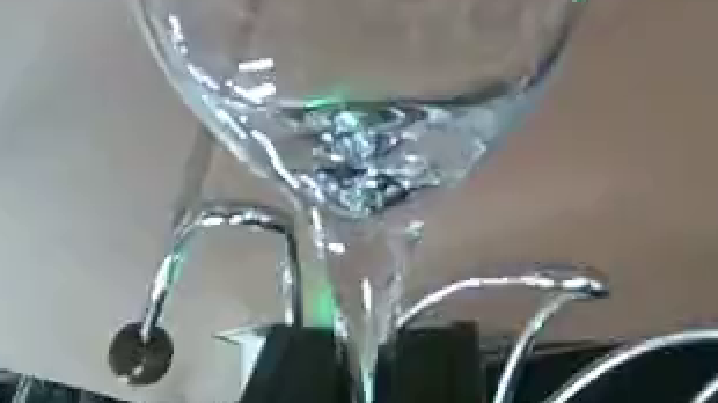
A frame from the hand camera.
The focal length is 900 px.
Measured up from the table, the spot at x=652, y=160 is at 0mm.
